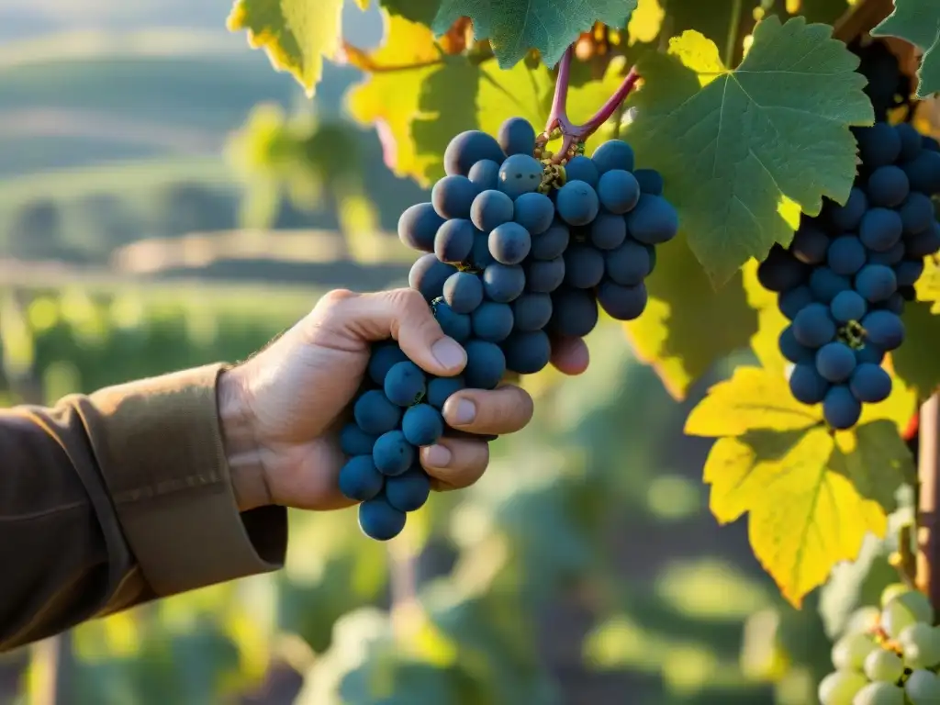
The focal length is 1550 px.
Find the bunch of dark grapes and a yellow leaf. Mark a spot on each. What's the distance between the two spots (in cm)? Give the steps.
Bunch of dark grapes: pixel (501, 290), depth ~ 61.7 cm
Yellow leaf: pixel (797, 502), depth ~ 71.9 cm
Offset across the image ~ 16.8 cm
Depth offset = 71.9 - 61.7 = 10.2 cm
Straight-line distance = sqrt(offset across the image**2 + depth offset**2) = sqrt(16.8**2 + 10.2**2) = 19.7 cm
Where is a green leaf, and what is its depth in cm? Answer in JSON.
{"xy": [751, 135], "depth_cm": 62.9}
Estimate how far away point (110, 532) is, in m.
0.769
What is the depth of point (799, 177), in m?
0.620
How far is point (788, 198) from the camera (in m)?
0.626
